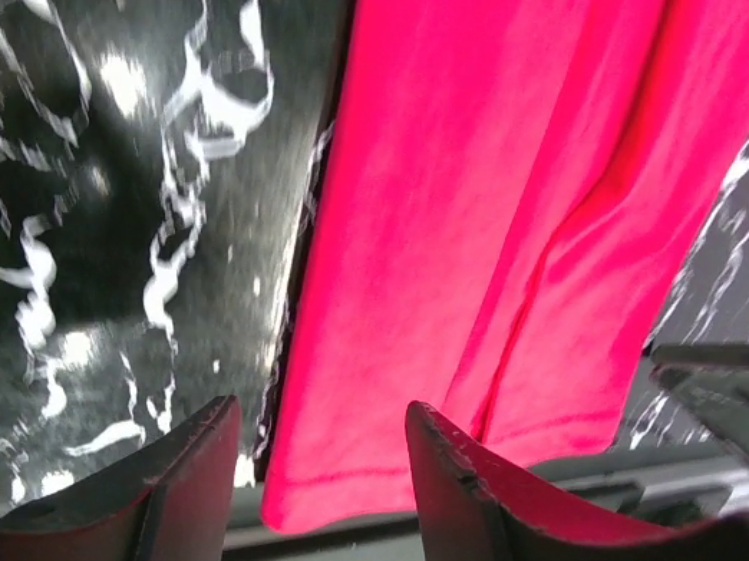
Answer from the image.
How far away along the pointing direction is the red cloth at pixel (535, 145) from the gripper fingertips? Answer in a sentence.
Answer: Moving straight along its axis, the tool tip reaches the level of the red cloth at pixel (535, 145) after 4.3 inches.
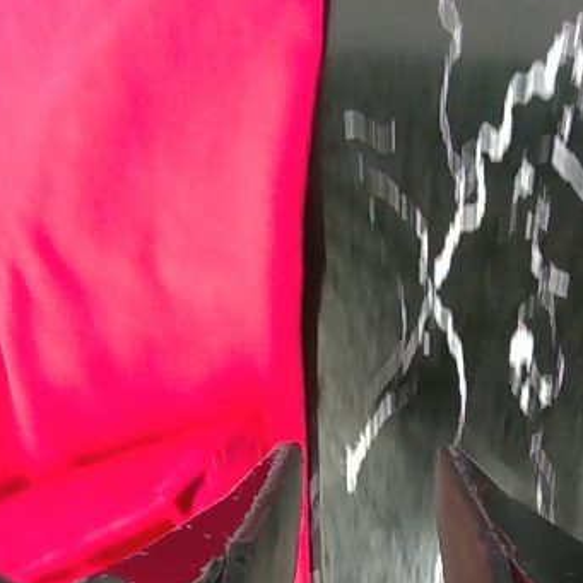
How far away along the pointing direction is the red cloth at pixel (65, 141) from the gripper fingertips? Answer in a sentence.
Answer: Moving straight along its axis, the tool tip reaches the level of the red cloth after 2.9 inches.
